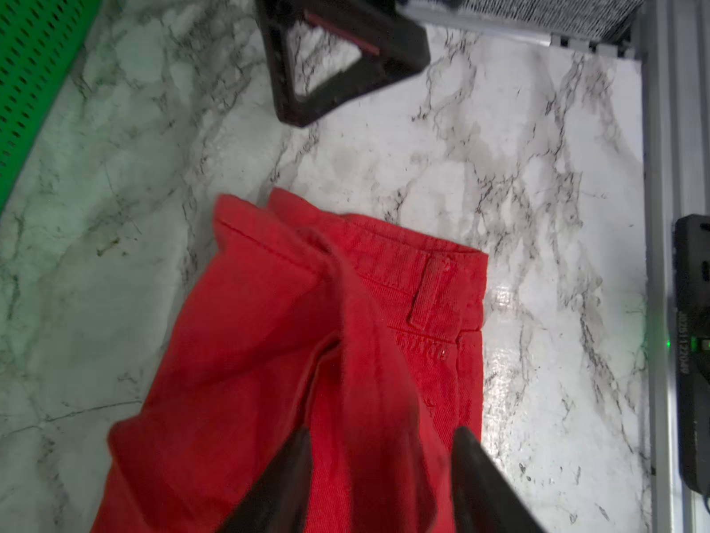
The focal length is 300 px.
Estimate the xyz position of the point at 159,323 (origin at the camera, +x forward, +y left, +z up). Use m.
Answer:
(0.213, 0.133, -0.037)

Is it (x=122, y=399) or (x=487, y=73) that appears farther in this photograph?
(x=487, y=73)

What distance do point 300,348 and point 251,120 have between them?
0.555ft

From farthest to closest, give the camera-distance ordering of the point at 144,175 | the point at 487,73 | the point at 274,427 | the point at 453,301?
the point at 487,73, the point at 144,175, the point at 453,301, the point at 274,427

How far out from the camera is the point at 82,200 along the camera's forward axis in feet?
0.741

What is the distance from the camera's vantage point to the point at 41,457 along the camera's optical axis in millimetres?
198

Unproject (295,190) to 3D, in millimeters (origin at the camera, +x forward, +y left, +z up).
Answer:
(231, 44, 54)

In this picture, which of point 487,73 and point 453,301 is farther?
point 487,73

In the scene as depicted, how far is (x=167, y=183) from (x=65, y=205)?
0.225 feet

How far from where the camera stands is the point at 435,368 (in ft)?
0.639

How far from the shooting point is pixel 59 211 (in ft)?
0.734

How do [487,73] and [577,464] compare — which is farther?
[487,73]

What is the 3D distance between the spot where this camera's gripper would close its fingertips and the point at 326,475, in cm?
10.3

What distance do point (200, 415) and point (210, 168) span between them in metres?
0.160

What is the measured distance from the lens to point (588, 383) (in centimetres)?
21.1

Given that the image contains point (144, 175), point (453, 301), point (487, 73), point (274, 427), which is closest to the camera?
point (274, 427)

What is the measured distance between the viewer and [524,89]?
0.250m

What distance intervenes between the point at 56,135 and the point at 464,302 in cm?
31.4

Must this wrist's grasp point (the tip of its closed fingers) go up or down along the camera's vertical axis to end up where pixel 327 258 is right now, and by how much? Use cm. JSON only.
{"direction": "up", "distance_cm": 5.7}

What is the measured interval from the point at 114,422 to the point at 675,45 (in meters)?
0.541

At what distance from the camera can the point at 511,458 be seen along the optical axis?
20.0 centimetres

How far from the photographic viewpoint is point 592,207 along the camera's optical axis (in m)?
0.234

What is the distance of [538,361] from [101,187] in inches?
13.38

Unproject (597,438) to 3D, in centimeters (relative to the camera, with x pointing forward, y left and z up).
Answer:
(20.5, -17.9, -11.8)

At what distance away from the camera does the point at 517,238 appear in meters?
0.227

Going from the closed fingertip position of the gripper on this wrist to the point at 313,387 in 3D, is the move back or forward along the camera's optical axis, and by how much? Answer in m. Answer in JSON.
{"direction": "forward", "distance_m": 0.087}

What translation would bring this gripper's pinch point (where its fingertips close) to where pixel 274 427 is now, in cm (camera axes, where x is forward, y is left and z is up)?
(8.2, 5.3, -3.6)
